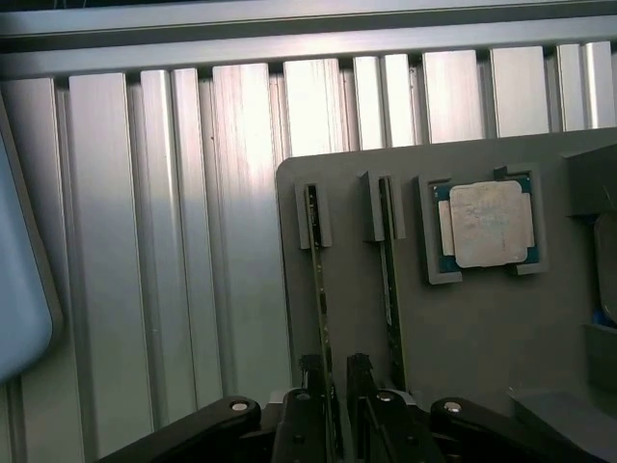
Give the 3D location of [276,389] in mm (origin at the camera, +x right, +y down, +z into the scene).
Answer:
(-17, 86, 212)

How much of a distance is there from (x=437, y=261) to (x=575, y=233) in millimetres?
85

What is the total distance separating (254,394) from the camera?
21.2cm

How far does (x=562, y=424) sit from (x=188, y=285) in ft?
0.663

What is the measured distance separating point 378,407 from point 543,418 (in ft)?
0.462

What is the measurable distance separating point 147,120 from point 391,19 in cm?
15.3

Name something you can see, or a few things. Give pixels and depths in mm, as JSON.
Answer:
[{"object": "grey plastic holder tray", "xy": [483, 339], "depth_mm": 208}]

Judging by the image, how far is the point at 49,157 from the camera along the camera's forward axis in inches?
8.31

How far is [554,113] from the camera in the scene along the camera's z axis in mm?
220

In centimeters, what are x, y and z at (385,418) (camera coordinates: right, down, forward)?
(1.9, 4.5, 9.3)

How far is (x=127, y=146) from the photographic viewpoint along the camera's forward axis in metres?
0.214

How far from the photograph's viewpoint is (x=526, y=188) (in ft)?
0.649

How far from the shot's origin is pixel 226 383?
0.696 feet

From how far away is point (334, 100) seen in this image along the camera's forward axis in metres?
0.217

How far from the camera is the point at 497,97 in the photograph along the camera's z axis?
0.714ft
